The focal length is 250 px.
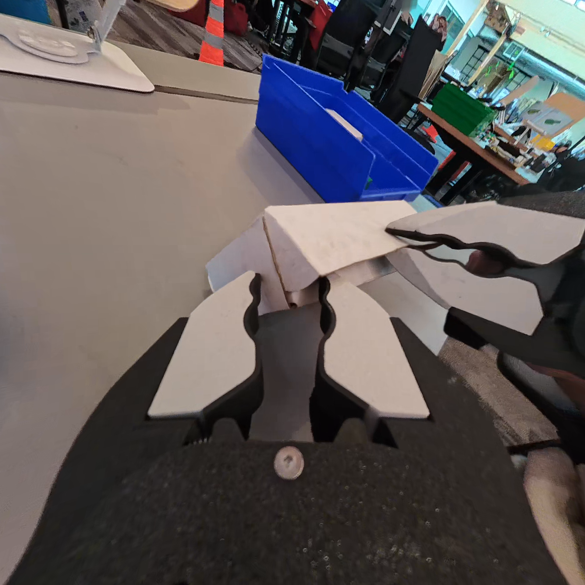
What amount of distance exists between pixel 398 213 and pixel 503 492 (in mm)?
170

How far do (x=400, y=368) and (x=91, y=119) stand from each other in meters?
0.430

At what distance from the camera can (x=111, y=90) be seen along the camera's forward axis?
354 millimetres

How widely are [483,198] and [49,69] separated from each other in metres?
3.927

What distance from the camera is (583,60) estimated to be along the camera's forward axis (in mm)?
4159

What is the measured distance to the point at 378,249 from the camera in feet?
0.453

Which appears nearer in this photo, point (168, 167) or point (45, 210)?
point (45, 210)

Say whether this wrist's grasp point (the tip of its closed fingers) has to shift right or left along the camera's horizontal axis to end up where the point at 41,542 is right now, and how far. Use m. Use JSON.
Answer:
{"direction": "left", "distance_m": 0.042}

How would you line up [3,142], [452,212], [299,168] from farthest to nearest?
[299,168]
[3,142]
[452,212]

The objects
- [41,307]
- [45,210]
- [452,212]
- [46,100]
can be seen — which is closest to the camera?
[452,212]

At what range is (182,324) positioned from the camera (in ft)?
0.294

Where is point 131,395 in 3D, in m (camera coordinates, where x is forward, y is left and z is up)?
(0.065, 0.043, -0.028)

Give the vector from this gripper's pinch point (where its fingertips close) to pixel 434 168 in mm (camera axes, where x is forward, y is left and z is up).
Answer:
(301, -258, 215)

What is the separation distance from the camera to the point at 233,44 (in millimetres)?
3299

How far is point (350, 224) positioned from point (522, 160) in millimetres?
1663

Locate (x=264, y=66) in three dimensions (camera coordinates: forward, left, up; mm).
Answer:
(400, 46, 368)

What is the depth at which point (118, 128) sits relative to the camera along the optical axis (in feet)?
1.019

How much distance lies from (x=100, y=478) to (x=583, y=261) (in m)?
0.208

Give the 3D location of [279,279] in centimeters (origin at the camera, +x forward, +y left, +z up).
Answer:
(12.8, 0.7, 0.7)

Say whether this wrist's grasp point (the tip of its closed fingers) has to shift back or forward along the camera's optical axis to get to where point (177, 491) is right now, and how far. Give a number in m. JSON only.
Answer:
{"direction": "back", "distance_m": 0.098}

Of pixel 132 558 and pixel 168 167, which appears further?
pixel 168 167

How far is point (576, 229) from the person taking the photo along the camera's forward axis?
0.124m

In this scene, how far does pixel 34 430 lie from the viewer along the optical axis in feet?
0.439

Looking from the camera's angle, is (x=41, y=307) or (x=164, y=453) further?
(x=41, y=307)

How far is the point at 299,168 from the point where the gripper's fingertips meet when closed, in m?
0.343

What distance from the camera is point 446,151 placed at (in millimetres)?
4090

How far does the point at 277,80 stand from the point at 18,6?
2042 millimetres
